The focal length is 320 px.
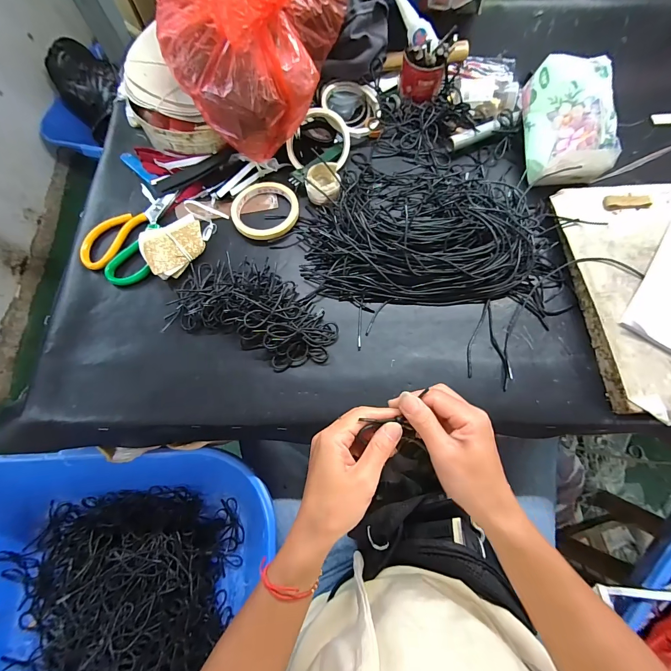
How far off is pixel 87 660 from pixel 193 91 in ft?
2.443

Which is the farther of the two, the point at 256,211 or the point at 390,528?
the point at 256,211

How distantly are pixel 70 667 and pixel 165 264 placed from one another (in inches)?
22.42

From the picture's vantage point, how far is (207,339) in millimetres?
413

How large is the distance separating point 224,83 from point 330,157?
0.168 meters

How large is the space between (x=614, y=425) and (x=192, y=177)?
0.642 meters

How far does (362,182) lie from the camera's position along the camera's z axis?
465mm

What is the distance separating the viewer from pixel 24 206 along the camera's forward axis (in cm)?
116.6

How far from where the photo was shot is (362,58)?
0.462m

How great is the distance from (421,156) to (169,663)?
81.7cm

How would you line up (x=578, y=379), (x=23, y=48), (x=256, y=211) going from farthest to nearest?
(x=23, y=48), (x=256, y=211), (x=578, y=379)

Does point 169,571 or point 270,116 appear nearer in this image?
point 270,116

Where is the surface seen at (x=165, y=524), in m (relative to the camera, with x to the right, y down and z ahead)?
(-0.279, 0.310, 0.533)

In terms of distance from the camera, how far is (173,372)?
400 millimetres

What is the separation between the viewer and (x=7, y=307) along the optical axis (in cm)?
112.3

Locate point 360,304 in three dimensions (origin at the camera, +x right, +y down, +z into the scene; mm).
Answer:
(32, -40, 421)

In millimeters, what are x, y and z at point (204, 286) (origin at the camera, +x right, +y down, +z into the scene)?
(-172, -65, 422)

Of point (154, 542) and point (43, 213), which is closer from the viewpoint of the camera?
point (154, 542)

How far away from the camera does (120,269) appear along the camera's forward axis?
44.0 centimetres

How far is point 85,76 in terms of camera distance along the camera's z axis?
121.6 centimetres

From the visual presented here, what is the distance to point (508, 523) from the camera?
24.8 centimetres

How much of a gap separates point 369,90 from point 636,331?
49.4 cm

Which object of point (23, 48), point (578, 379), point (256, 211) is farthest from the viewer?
point (23, 48)
